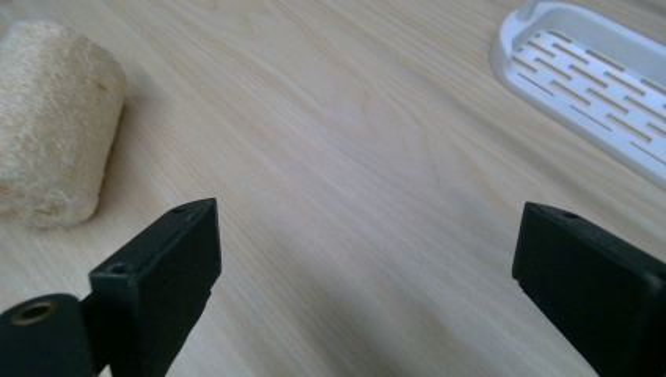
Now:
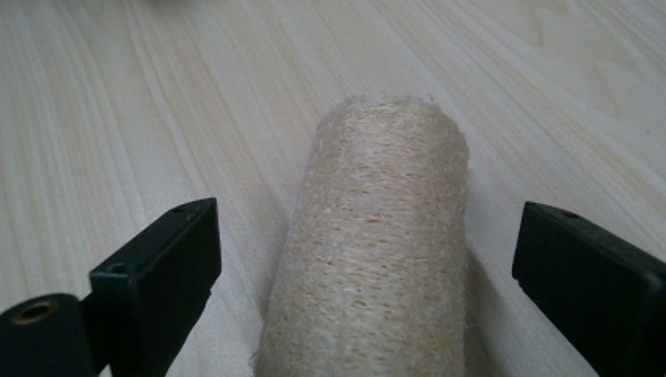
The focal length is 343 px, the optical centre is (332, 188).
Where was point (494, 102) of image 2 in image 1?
[179, 45]
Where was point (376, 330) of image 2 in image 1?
out of view
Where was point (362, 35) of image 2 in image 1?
[95, 21]
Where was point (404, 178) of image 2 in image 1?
[24, 54]
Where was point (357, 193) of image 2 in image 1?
out of view
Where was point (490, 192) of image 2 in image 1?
[169, 93]
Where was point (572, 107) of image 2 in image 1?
[228, 39]
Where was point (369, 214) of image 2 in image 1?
out of view
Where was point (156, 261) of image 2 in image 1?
on the gripper
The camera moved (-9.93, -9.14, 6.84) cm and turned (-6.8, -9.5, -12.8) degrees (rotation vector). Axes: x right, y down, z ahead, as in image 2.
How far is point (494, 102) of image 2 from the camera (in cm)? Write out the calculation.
Match in image 1: (179, 45)
Lens distortion: small
With the camera's turn undone = (179, 45) rotated by (6.8, 9.5, 12.8) degrees = (275, -22)
Disparity in x = 275 − 494 = -219 px
Pixels from centre = 275 − 332 = -57 px
Depth = (focal length × move right − pixels from centre × move ahead) / disparity = (343 × (-9.93) − (-57) × 6.84) / (-219) = (-3405.99 − (-389.88)) / (-219) = -3016.11 / (-219) = 13.8 cm
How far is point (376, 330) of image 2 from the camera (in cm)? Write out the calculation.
Match in image 1: out of view, so can't triangulate
Estimated depth ≈ 6.4 cm
